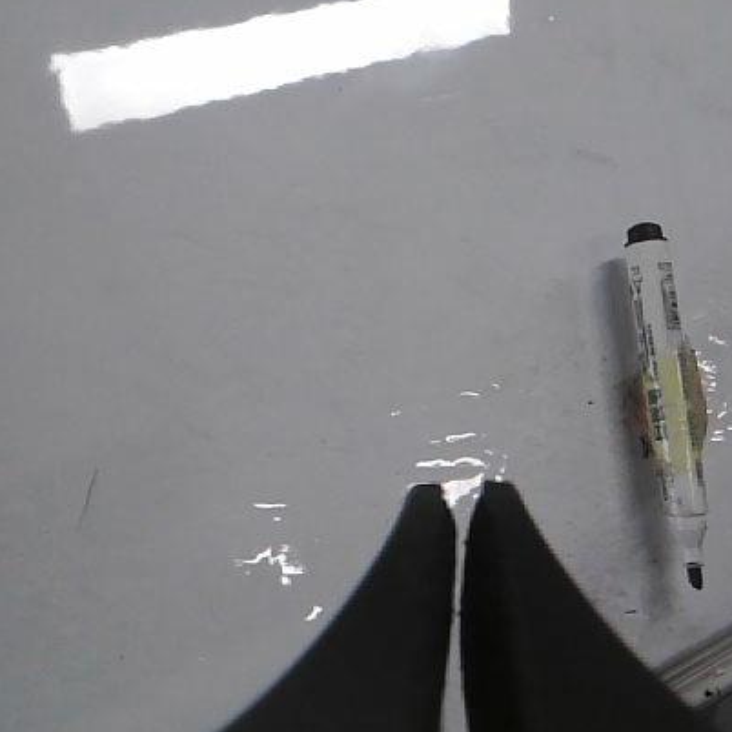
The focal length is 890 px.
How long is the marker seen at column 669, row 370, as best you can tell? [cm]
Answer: 12.7cm
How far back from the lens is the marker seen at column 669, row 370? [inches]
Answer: 12.8in
